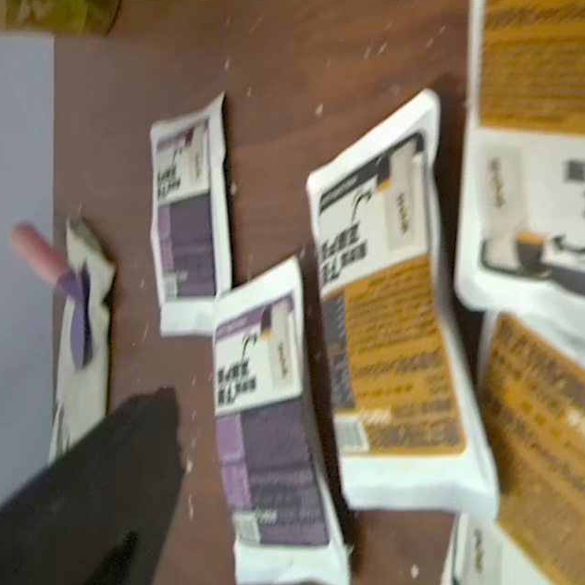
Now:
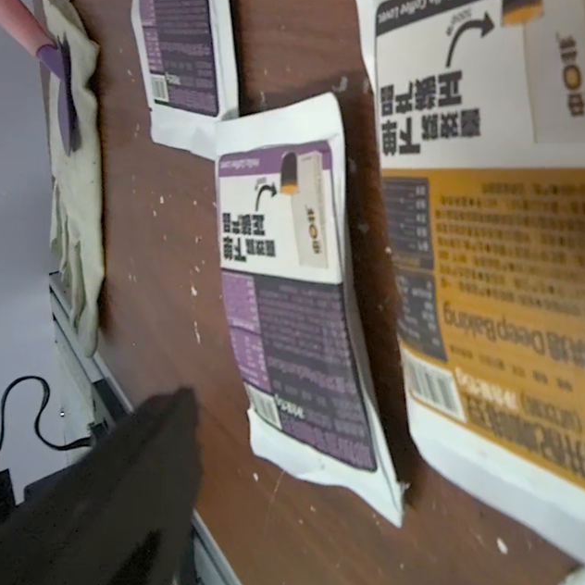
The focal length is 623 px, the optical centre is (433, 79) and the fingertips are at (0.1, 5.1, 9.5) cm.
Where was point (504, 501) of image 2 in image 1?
[393, 500]
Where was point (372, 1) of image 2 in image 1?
[318, 193]
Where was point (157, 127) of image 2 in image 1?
[166, 321]
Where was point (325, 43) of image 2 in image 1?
[289, 228]
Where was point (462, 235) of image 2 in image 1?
[359, 318]
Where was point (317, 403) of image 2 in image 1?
[285, 501]
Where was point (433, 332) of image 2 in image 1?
[347, 390]
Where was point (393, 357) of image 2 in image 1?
[332, 434]
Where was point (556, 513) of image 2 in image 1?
[416, 489]
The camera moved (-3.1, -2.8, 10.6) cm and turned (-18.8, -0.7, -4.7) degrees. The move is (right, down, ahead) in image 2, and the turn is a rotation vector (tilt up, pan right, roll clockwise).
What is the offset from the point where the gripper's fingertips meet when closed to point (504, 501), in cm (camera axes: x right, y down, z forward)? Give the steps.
Match in image 1: (393, 500)
Lens distortion: small
With the camera's turn undone = (393, 500) rotated by (18.8, 0.7, 4.7) degrees = (384, 245)
Shift in y = 245 − 501 = -256 px
Pixels from centre = 245 − 79 = 166 px
Depth = (focal length × move down − pixels from centre × move ahead) ÷ shift = (623 × (-2.8) − 166 × 10.6) ÷ (-256) = (-1744.4 − 1759.6) ÷ (-256) = -3504 ÷ (-256) = 13.7 cm
Right of the camera ≈ 1.5 cm
Down from the camera ≈ 8.7 cm
Offset = (right, down, depth) − fingertips = (1.5, 8.7, 13.7) − (0.1, 5.1, 9.5) = (1.4, 3.6, 4.2) cm
If I closed now, would that point be between the fingertips? no
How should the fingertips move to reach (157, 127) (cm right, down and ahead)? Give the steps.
Match in image 1: (166, 321)
Lens distortion: small, but non-square pixels can throw off triangulation
Depth ≈ 30.8 cm
Right of the camera ≈ -13.7 cm
Down from the camera ≈ 2.2 cm
Offset = (right, down, depth) − fingertips = (-13.7, 2.2, 30.8) − (0.1, 5.1, 9.5) = (-13.8, -2.9, 21.3) cm
If I closed now, would that point be between the fingertips? no
